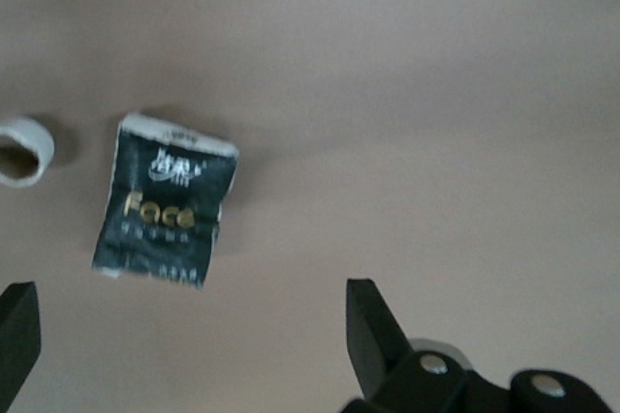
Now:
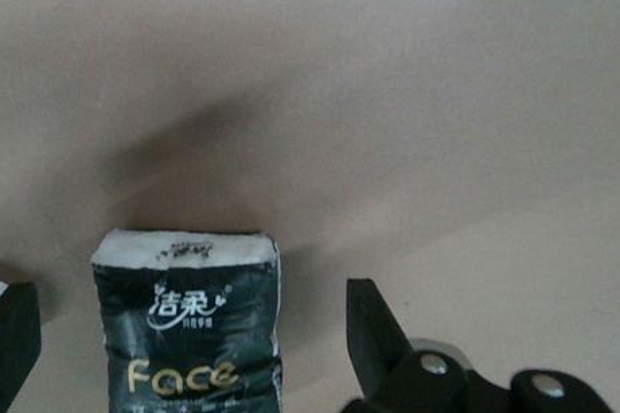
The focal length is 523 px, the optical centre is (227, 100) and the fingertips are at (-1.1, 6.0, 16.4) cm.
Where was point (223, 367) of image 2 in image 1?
[187, 214]
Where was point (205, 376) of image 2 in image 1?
[174, 216]
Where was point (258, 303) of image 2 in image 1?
[219, 180]
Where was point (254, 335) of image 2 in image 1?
[211, 200]
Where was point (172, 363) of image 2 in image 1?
[157, 201]
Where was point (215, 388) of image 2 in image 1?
[178, 226]
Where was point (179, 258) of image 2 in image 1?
[176, 139]
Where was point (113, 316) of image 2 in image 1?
[125, 163]
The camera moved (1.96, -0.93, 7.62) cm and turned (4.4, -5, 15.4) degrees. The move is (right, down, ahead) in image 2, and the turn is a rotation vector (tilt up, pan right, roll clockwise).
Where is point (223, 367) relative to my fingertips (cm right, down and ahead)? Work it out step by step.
Same point in image 1: (187, 214)
Lens distortion: small
Corrected for the turn = (187, 214) rotated by (-4.4, 5, -15.4) degrees = (270, 257)
Disparity in y = 257 - 367 = -110 px
Pixels from centre = 257 - 100 = 157 px
Depth = (focal length · move down - pixels from centre · move ahead) / disparity = (523 · (-0.93) - 157 · 7.62) / (-110) = (-486.39 - 1196.34) / (-110) = -1682.73 / (-110) = 15.3 cm
Right of the camera = (x - centre x) · depth / focal length = (223 - 227) · 15.3 / 523 = -0.1 cm
Down from the camera = (y - centre y) · depth / focal length = (367 - 100) · 15.3 / 523 = 7.8 cm
Offset = (right, down, depth) - fingertips = (-0.1, 7.8, 15.3) - (-1.1, 6.0, 16.4) = (1.0, 1.8, -1.1) cm
Between the fingers? no
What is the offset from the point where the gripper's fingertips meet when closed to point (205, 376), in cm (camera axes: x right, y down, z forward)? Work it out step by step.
Same point in image 1: (174, 216)
Lens distortion: small
Corrected for the turn = (174, 216) rotated by (-4.4, 5, -15.4) degrees = (257, 262)
Disparity in y = 262 - 376 = -114 px
Pixels from centre = 262 - 100 = 162 px
Depth = (focal length · move down - pixels from centre · move ahead) / disparity = (523 · (-0.93) - 162 · 7.62) / (-114) = (-486.39 - 1234.44) / (-114) = -1720.83 / (-114) = 15.1 cm
Right of the camera = (x - centre x) · depth / focal length = (205 - 227) · 15.1 / 523 = -0.6 cm
Down from the camera = (y - centre y) · depth / focal length = (376 - 100) · 15.1 / 523 = 8.0 cm
Offset = (right, down, depth) - fingertips = (-0.6, 8.0, 15.1) - (-1.1, 6.0, 16.4) = (0.5, 2.0, -1.3) cm
Between the fingers? no
